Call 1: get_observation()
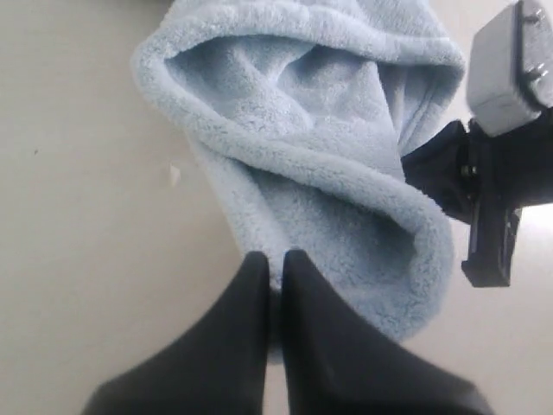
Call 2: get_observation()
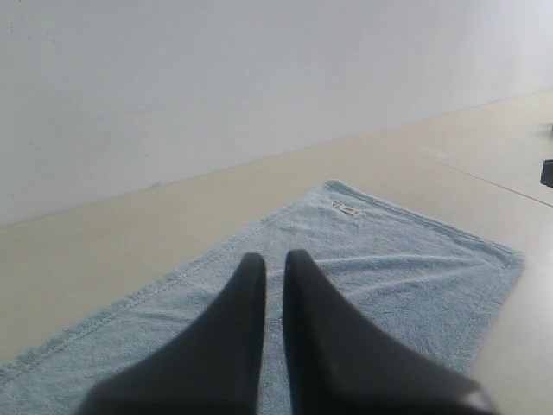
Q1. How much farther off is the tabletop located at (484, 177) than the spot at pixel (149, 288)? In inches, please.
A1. 13.1

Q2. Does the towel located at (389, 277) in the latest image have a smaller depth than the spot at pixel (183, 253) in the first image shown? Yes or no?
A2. No.

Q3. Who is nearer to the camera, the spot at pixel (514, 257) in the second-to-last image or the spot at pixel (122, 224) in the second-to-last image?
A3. spot at pixel (122, 224) in the second-to-last image

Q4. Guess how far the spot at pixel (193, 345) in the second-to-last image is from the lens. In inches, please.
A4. 2.7

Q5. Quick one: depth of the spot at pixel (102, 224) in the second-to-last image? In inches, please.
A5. 9.5

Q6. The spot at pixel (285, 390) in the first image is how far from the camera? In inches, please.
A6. 9.7

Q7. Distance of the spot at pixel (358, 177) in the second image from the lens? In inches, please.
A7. 33.3

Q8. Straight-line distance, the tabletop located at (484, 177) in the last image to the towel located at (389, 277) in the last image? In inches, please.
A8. 16.8

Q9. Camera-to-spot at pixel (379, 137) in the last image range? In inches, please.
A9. 41.9

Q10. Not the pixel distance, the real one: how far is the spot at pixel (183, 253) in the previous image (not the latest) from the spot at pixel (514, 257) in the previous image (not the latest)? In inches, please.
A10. 11.1

